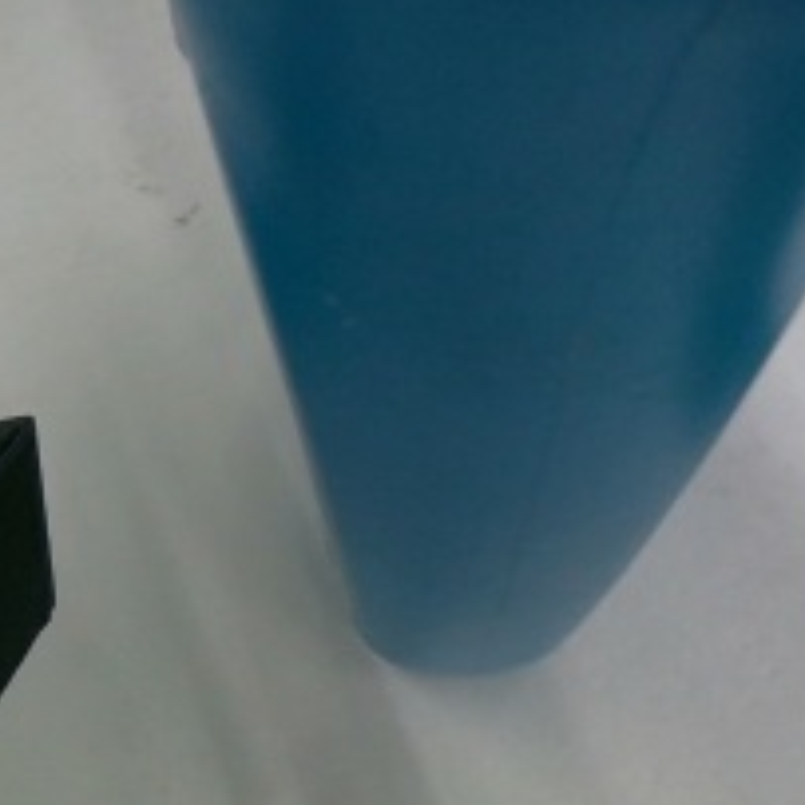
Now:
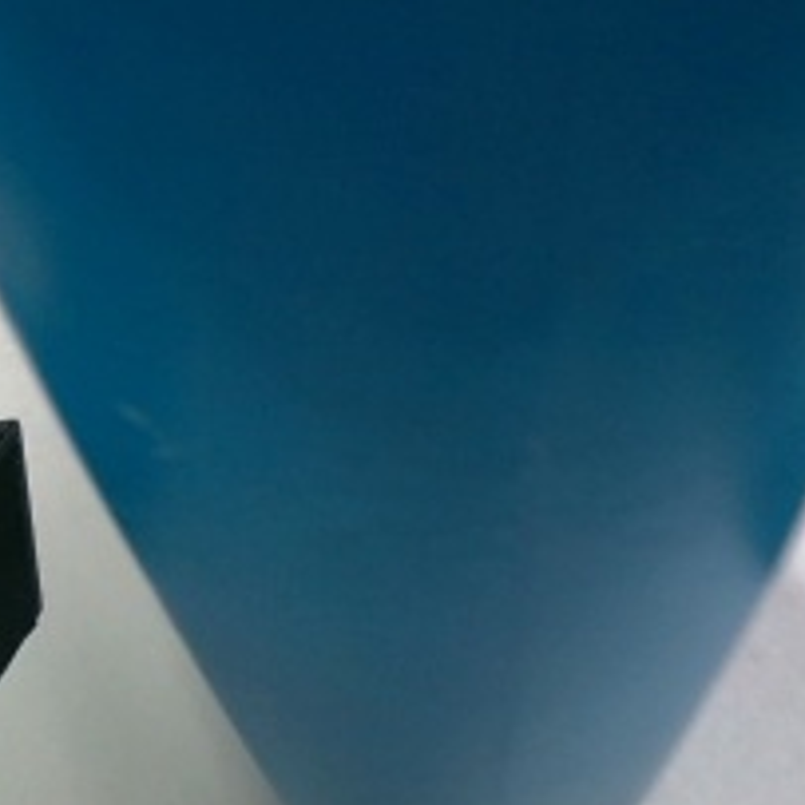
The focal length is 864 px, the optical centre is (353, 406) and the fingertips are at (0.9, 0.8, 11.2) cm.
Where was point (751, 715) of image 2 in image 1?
[710, 538]
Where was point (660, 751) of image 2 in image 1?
[629, 561]
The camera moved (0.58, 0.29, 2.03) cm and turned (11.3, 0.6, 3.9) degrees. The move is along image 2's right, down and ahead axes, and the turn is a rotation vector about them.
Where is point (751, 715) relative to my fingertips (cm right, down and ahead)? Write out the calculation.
Same point in image 1: (710, 538)
Lens distortion: small, but the point shifts too little to triangulate reliably
Estimated depth ≈ 14.2 cm
Right of the camera = (x − centre x) × depth ÷ focal length = (751 − 353) × 14.2 ÷ 864 = 6.5 cm
Down from the camera = (y − centre y) × depth ÷ focal length = (715 − 406) × 14.2 ÷ 864 = 5.1 cm
From the fingertips = (right, down, depth) − fingertips = (6.5, 5.1, 14.2) − (0.9, 0.8, 11.2) = (5.6, 4.3, 3.0) cm
If I closed now, would that point be between the fingertips? no
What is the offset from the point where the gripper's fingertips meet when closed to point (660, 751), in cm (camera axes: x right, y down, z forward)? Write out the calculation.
Same point in image 1: (629, 561)
Lens distortion: small
With the camera's turn undone = (629, 561) rotated by (-11.3, -0.6, -3.9) degrees = (650, 724)
Shift in y = 724 − 751 = -27 px
Pixels from centre = 724 − 406 = 318 px
Depth = (focal length × move down − pixels from centre × move ahead) ÷ shift = (864 × 0.29 − 318 × 2.03) ÷ (-27) = (250.56 − 645.54) ÷ (-27) = -394.98 ÷ (-27) = 14.6 cm
Right of the camera = (x − centre x) × depth ÷ focal length = (660 − 353) × 14.6 ÷ 864 = 5.2 cm
Down from the camera = (y − centre y) × depth ÷ focal length = (751 − 406) × 14.6 ÷ 864 = 5.8 cm
From the fingertips = (right, down, depth) − fingertips = (5.2, 5.8, 14.6) − (0.9, 0.8, 11.2) = (4.3, 5.0, 3.4) cm
If I closed now, would that point be between the fingertips? no
